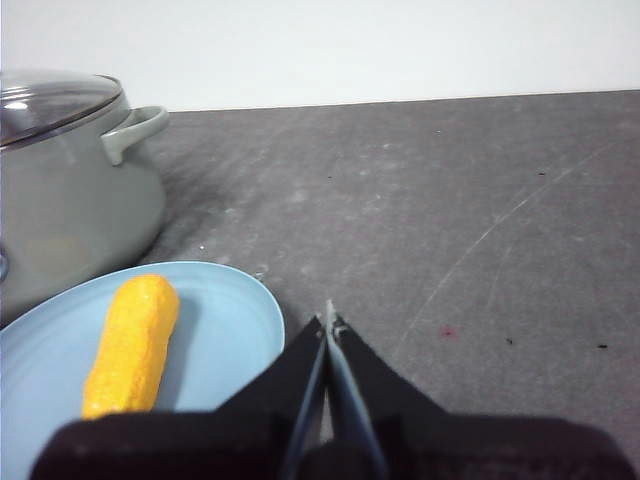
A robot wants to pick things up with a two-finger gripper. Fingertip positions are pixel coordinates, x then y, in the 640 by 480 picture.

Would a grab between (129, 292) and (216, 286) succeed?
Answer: No

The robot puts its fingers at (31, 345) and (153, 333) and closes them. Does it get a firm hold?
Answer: No

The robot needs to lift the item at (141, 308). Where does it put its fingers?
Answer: [[91, 354], [192, 349]]

